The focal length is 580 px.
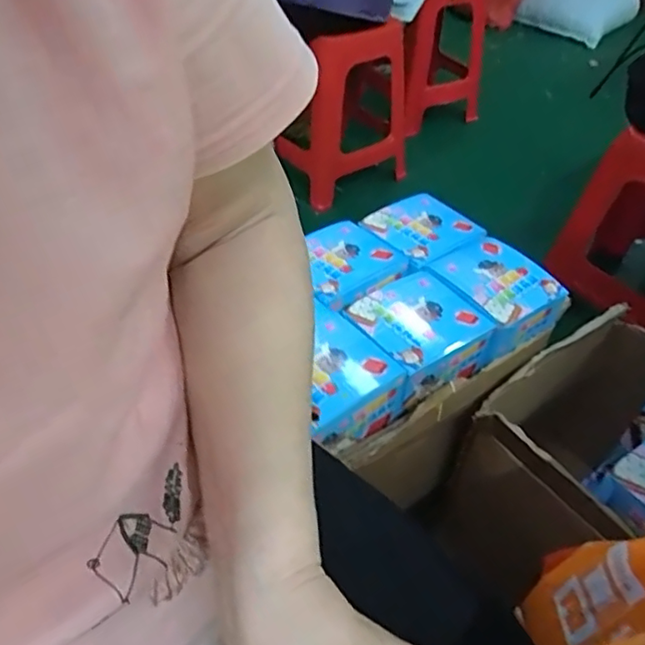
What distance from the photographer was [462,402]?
0.82 meters

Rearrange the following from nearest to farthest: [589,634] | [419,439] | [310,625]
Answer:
[310,625] → [589,634] → [419,439]

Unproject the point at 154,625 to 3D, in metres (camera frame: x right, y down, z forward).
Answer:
(-0.082, 0.148, 0.286)

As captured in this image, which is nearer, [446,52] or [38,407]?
[38,407]

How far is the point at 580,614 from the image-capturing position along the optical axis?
0.52 m

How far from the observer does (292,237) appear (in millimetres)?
331

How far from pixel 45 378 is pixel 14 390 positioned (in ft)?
0.03

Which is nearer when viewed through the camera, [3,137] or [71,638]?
[3,137]

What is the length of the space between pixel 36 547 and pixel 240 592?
78 millimetres

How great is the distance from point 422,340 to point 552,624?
35.5cm

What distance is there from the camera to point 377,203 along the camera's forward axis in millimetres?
1941

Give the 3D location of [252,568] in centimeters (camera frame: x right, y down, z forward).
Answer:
(-2.7, 9.5, 22.5)

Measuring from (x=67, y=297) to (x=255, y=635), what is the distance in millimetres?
139

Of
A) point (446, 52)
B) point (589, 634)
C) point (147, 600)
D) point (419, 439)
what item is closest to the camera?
point (147, 600)

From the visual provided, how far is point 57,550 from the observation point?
0.23 m

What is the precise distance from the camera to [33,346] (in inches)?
6.90

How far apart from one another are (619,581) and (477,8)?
2.06 metres

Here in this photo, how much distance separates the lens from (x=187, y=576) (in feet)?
0.96

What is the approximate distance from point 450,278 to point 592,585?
47.7 centimetres

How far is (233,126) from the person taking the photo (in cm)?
23.3

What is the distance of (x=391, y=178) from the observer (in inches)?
74.96

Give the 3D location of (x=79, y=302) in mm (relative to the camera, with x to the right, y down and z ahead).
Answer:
(-77, -6, 187)
